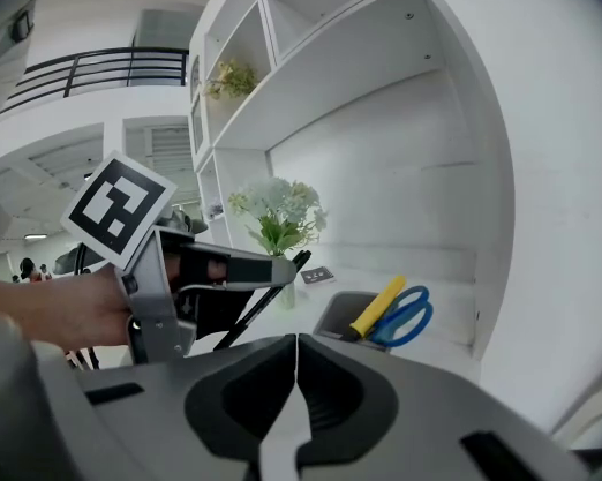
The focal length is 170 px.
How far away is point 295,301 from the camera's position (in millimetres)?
404

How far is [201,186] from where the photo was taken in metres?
0.78

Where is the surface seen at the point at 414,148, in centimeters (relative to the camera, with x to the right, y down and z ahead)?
(27.1, -22.4, 35.4)

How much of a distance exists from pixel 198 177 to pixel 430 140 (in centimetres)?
93.2

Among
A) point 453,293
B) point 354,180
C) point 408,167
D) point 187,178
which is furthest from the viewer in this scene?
point 187,178

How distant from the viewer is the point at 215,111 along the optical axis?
1.830ft

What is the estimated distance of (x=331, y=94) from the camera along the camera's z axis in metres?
0.38

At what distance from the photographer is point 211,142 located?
0.56 m

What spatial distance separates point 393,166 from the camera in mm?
402

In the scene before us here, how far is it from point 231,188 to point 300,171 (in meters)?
0.27

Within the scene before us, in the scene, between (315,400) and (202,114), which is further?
(202,114)

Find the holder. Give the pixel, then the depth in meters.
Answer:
(343, 314), 0.231 meters

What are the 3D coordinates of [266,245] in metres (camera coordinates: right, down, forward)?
(-0.066, 0.009, 0.337)

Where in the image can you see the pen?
[258, 302]

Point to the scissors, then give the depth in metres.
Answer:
[409,316], 0.149 metres

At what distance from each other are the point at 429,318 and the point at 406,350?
5.27 inches

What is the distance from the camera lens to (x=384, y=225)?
0.45 m

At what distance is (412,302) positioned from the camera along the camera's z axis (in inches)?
6.01

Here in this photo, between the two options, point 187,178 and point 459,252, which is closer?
point 459,252

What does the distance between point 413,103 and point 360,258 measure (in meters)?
0.44
